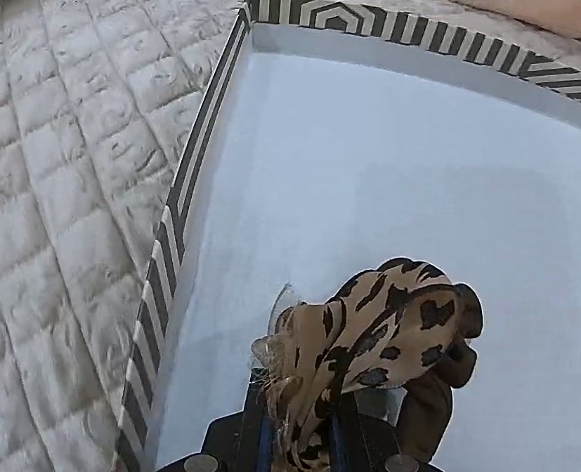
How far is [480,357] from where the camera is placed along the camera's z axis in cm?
14.6

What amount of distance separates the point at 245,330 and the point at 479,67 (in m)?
0.175

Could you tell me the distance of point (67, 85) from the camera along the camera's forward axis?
20.8 centimetres

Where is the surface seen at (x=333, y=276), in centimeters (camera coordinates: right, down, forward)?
(1.6, 1.5, 15.6)

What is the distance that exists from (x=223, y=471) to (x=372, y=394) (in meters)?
0.061

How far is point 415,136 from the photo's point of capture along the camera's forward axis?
0.192 metres

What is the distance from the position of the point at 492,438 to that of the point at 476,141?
137mm

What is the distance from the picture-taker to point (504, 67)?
0.645ft

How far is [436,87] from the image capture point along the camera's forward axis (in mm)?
211

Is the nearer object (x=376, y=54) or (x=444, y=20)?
(x=376, y=54)

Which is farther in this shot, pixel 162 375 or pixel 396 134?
pixel 396 134

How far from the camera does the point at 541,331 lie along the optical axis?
0.499ft

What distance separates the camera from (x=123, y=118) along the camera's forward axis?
0.643 feet

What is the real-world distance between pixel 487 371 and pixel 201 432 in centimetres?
10.5

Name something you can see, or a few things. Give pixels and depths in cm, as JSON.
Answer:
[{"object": "tray", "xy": [444, 34], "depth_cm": 18.8}, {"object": "leopard-print bow", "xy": [374, 336], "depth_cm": 11.1}]

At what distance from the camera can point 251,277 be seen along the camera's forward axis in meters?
0.153

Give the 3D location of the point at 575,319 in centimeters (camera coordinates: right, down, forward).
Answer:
(12.3, 3.3, 15.6)

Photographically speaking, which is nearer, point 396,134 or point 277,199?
point 277,199
